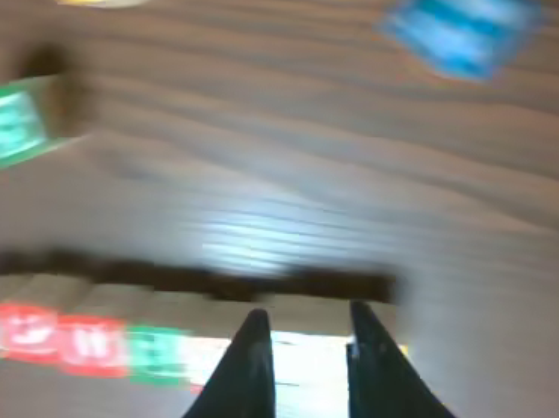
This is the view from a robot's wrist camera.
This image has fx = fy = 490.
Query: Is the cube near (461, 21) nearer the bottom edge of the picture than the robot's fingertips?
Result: no
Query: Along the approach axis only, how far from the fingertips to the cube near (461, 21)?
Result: 9.3 centimeters
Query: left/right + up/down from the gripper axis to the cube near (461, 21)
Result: right by 5.4 centimeters; up by 4.8 centimeters
